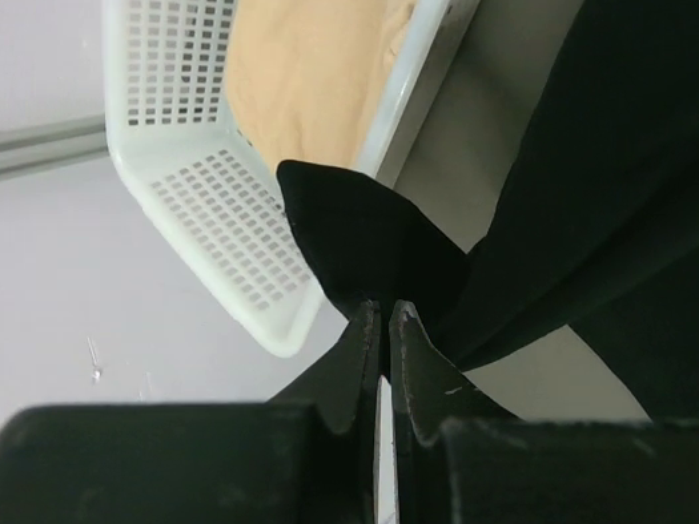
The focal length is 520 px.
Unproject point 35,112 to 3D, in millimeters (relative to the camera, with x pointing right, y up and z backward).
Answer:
(-278, 133, -472)

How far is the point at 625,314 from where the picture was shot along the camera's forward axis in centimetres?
29.5

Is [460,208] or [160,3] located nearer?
[460,208]

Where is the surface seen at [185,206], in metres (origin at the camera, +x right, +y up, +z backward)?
(-0.143, 0.049, -0.463)

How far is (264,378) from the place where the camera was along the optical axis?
0.497 metres

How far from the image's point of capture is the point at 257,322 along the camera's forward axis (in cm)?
40.9

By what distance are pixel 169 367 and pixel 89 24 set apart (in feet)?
0.966

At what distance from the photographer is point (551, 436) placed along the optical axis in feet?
0.106

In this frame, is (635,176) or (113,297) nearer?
(635,176)

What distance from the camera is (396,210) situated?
0.663 feet

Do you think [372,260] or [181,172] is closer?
[372,260]

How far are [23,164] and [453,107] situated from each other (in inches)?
15.37

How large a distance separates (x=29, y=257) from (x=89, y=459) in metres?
0.497

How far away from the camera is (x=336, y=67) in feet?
1.138

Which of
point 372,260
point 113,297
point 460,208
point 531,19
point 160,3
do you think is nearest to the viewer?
point 372,260

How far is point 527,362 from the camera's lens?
367mm

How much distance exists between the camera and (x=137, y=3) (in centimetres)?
38.7

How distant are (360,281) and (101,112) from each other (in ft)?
1.478

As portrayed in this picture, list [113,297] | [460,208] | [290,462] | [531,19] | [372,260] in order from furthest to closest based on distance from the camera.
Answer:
1. [113,297]
2. [460,208]
3. [531,19]
4. [372,260]
5. [290,462]

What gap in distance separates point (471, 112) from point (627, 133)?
139 mm

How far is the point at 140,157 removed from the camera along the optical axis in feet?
1.551

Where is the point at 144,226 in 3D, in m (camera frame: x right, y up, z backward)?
(-0.200, 0.035, -0.520)

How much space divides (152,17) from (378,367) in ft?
1.306
